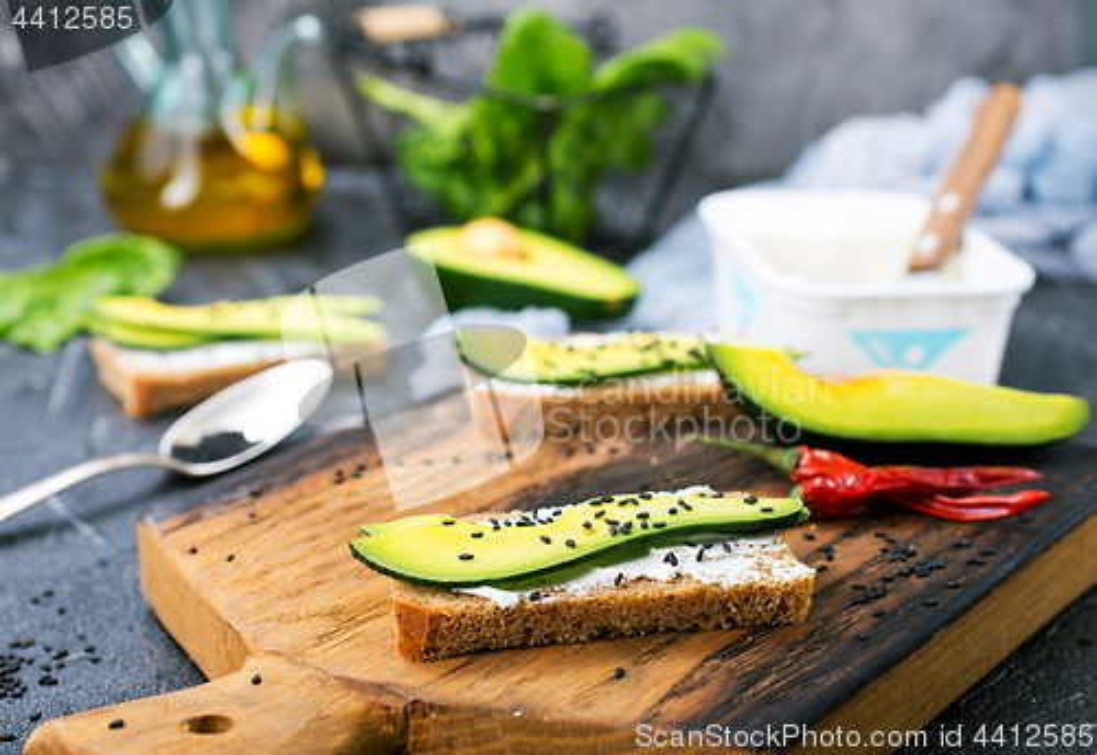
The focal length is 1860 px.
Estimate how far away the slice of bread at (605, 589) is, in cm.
45.6
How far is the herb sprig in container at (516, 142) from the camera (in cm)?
72.3
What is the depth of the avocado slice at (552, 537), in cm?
45.8
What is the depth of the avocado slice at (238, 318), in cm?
60.6
